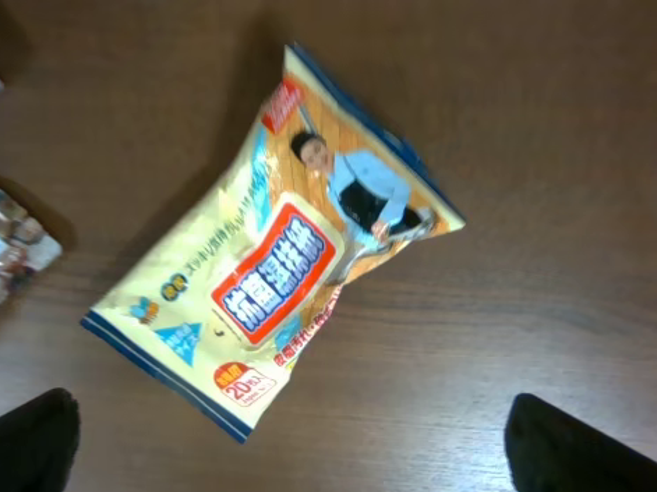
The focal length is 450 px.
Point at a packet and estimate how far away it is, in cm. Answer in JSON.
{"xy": [324, 201], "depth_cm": 24.3}
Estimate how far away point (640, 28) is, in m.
0.27
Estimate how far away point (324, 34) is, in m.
0.28
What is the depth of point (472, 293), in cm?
29.9
